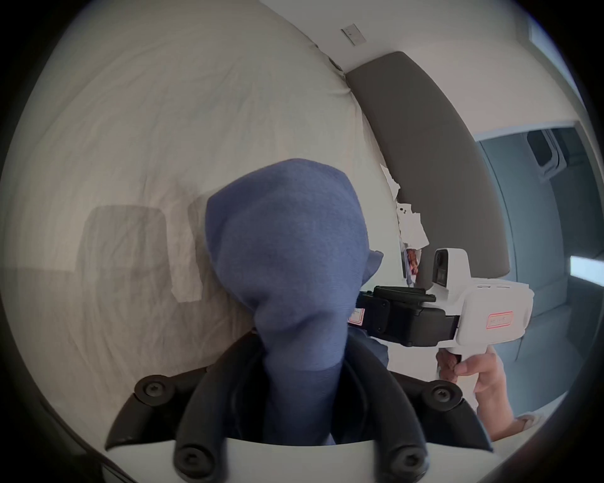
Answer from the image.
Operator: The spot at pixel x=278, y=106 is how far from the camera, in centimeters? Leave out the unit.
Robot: 18.6
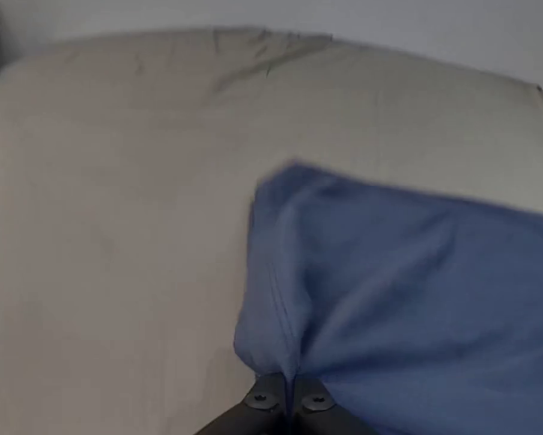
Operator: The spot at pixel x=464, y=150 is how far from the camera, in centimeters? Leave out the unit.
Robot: 46.0
